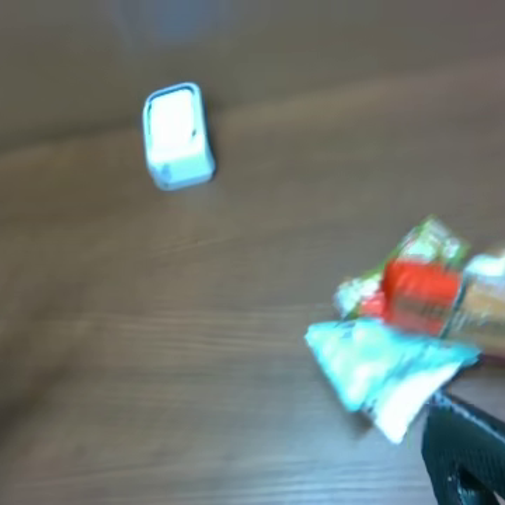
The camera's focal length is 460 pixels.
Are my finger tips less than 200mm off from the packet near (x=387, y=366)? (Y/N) N
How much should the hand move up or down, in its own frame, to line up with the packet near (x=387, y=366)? 191mm down
